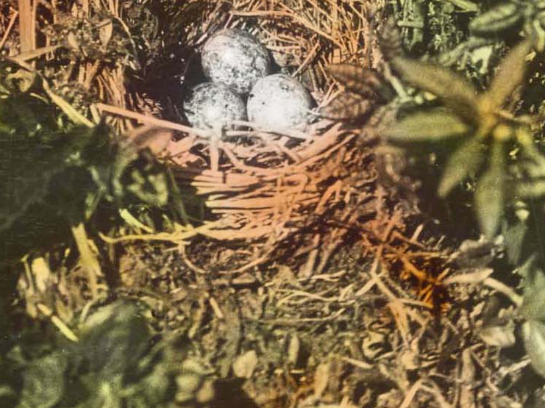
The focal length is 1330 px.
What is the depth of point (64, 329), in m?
0.366
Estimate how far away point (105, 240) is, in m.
0.372
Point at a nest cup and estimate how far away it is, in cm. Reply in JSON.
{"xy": [301, 40], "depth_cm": 42.5}
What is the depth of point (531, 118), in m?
0.365
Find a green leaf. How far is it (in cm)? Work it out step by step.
Position in the image: (426, 128)
Edge pixels: (382, 134), (468, 123)
Apparent size = √((468 - 382)² + (134 - 123)²) = 87 px
Physical size ≈ 2.3 cm
Depth = focal length × physical size / apparent size = 1330 × 2.3 / 87 = 35.2 cm
